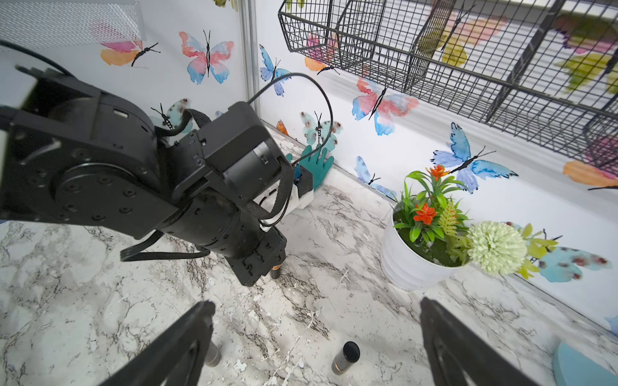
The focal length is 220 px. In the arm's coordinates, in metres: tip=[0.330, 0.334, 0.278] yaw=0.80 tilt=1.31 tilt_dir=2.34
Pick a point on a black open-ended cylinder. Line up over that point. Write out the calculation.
Black open-ended cylinder: at (345, 357)
Spot straight below the gripper: below the image
Offset right in the image: about 0.061 m
Offset up in the image: about 0.030 m
Image right, in the arm's axes = (cos(yaw), sin(yaw)) = (cos(0.80), sin(0.80)) = (0.697, 0.717)
Image up, in the arm's axes = (-sin(yaw), cos(yaw)) = (-0.717, 0.697)
Move = offset right * image right + offset up * image up = 0.061 * (0.697, 0.717) + 0.030 * (-0.717, 0.697) = (0.021, 0.065) m
Target = tip + move = (0.330, 0.334) + (0.021, 0.065) = (0.351, 0.399) m
Distance to move = sqrt(0.021^2 + 0.065^2) = 0.068 m
Lined up before the move (within 0.02 m)? 0.068 >= 0.02, so no
